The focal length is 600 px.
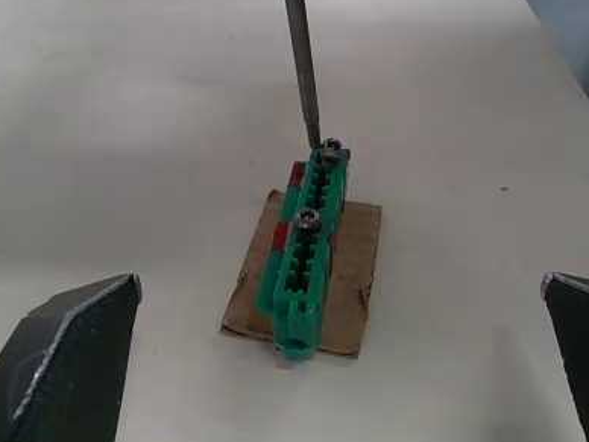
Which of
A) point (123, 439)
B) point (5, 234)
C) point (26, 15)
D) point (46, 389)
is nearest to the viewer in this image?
point (46, 389)

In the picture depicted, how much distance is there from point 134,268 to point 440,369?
6.6 cm

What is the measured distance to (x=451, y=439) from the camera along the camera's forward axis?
0.327ft

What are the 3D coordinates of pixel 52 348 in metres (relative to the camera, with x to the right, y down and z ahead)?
(-0.028, 0.015, 0.068)

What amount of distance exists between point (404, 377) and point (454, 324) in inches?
0.63

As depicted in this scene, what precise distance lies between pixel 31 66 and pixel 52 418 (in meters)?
0.147

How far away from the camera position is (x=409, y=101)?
16.8 centimetres

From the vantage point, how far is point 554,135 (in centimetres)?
15.7

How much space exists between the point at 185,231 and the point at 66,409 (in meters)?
0.070

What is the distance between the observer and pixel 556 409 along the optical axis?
0.338 ft

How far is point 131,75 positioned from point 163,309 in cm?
8.8

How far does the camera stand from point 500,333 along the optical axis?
0.376 ft

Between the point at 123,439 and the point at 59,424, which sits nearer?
the point at 59,424

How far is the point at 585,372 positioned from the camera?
0.086 meters

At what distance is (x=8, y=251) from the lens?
0.434 feet

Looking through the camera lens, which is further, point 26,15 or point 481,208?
point 26,15

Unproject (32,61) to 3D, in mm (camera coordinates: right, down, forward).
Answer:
(-80, -48, 185)

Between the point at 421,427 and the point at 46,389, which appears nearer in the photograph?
the point at 46,389

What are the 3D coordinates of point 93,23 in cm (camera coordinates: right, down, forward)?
(-6.6, -6.5, 20.1)

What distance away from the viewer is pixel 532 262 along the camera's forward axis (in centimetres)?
12.7

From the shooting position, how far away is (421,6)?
206 mm

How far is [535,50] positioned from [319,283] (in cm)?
12.2

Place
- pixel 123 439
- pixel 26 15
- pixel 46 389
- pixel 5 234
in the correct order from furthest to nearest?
1. pixel 26 15
2. pixel 5 234
3. pixel 123 439
4. pixel 46 389
